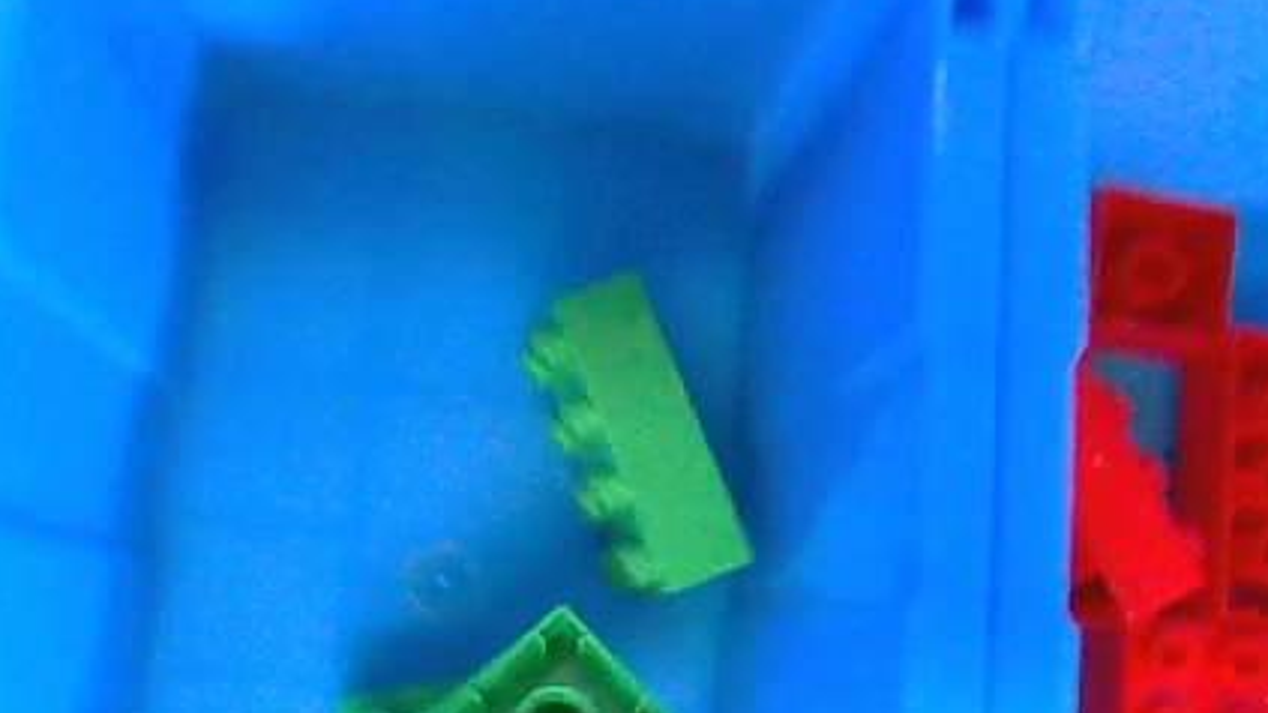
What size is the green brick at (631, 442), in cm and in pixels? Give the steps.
Real span ≈ 6.4 cm
Edge pixels: (570, 291), (691, 587)
Span in the image = √((691 - 570)² + (587 - 291)²) = 320 px
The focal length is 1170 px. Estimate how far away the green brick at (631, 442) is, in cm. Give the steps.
Depth = focal length · real span / span in the image = 1170 · 6.4 / 320 = 23.4 cm
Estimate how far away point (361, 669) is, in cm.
25.6
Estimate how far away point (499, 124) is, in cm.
27.2
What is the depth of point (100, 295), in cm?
21.3
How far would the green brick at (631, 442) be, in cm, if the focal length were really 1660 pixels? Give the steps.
Depth = focal length · real span / span in the image = 1660 · 6.4 / 320 = 33.2 cm
